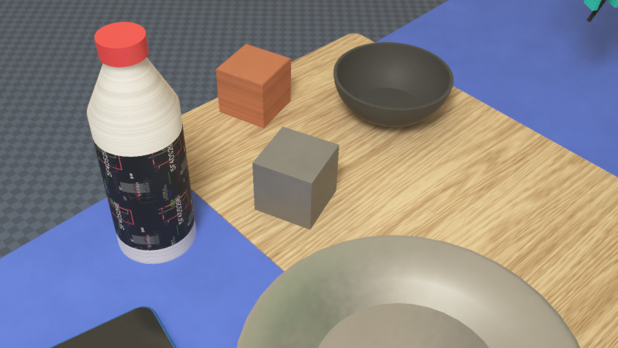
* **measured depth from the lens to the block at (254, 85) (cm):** 59.9
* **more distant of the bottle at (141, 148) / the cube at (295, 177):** cube
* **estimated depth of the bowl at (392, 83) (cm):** 67.1
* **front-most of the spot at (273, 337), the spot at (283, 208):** spot at (273, 337)
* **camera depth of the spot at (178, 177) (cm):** 47.1
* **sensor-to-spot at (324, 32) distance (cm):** 217.8
